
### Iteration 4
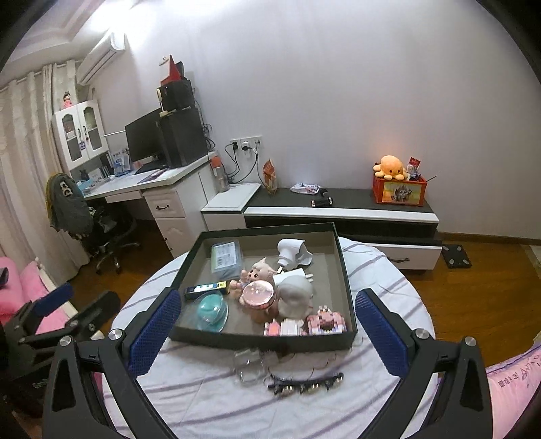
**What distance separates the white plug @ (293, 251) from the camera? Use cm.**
35.3 cm.

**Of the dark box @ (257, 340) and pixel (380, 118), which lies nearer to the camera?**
The dark box @ (257, 340).

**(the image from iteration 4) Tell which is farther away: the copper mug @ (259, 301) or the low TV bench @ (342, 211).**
The low TV bench.

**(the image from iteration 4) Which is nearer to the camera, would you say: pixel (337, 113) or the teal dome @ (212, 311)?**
The teal dome @ (212, 311).


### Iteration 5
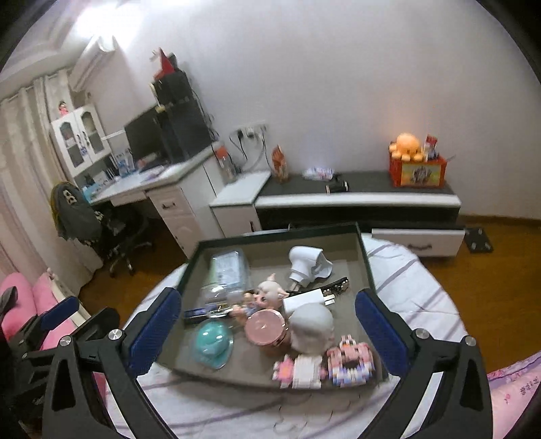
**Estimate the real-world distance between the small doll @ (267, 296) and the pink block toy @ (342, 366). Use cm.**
12.7 cm.


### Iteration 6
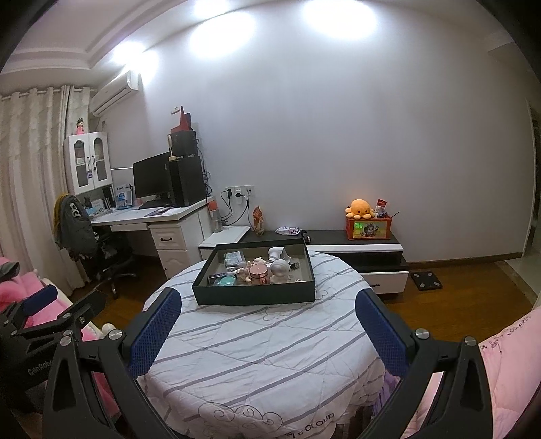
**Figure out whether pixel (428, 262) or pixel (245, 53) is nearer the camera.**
Pixel (245, 53).

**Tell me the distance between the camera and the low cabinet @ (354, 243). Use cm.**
134.1 cm.

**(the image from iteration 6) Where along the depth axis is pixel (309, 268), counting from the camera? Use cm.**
49.2 cm.

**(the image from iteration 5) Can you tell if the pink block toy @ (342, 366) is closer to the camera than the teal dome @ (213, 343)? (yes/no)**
Yes.

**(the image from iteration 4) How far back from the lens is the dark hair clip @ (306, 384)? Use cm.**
19.9 cm.

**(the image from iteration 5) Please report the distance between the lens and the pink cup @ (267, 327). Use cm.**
21.0 cm.

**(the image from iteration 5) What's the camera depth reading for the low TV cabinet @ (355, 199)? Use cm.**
96.1 cm.

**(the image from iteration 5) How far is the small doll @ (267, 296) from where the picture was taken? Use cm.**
25.4 cm.

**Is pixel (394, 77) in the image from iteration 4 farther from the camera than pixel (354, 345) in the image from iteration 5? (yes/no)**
Yes.

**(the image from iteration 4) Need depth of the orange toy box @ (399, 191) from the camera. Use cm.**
101.7 cm.

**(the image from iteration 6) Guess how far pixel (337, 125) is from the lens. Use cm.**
133.3 cm.

